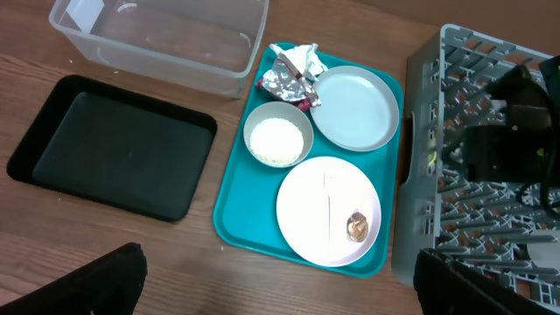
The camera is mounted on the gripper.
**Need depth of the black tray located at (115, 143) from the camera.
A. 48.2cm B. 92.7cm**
A. 48.2cm

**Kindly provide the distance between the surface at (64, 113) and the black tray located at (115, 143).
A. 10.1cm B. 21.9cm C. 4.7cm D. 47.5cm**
A. 10.1cm

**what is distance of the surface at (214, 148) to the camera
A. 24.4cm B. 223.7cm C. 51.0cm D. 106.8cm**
C. 51.0cm

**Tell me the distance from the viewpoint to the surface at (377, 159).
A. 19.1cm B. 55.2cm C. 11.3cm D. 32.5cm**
B. 55.2cm

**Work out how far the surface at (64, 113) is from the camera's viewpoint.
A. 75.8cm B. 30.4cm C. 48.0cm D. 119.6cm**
C. 48.0cm

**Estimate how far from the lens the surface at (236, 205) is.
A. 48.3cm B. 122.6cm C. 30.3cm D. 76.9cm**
A. 48.3cm

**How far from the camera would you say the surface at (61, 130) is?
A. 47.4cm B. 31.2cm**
A. 47.4cm

